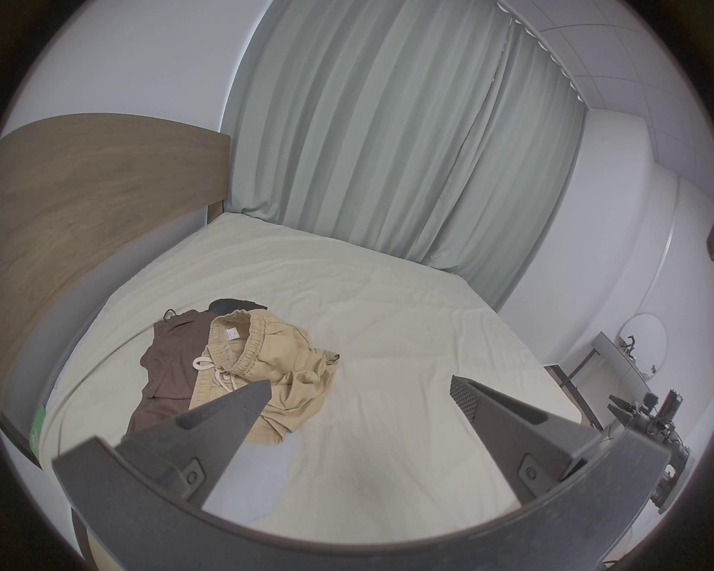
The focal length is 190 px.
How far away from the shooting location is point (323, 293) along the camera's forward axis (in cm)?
71.3

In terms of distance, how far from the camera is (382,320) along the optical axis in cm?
69.6

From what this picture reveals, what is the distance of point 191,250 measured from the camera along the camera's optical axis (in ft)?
1.998

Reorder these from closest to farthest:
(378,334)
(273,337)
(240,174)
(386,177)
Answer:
(273,337) < (378,334) < (240,174) < (386,177)

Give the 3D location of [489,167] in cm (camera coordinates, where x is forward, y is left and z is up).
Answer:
(112.6, -99.3, 88.7)

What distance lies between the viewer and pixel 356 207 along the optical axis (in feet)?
4.063

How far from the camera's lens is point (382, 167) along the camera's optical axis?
1102 mm

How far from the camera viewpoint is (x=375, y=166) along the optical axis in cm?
109.1

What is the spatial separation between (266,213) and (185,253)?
0.669 m

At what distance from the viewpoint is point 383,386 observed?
0.462 meters

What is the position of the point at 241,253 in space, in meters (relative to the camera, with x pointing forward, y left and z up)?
(0.731, 0.484, 0.137)

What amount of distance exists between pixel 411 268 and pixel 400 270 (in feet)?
0.537

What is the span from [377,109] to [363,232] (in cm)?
82.0

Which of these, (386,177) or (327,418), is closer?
(327,418)

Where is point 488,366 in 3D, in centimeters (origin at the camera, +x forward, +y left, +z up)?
(65.1, -53.3, -32.7)

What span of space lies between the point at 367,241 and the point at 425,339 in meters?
0.906

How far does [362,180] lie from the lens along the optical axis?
1.146 m

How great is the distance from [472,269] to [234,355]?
187.7 cm

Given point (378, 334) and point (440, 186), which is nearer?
point (378, 334)

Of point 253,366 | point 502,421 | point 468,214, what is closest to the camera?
point 502,421

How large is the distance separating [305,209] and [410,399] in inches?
47.81

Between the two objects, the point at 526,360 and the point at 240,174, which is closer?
the point at 526,360

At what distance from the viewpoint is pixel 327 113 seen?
881mm
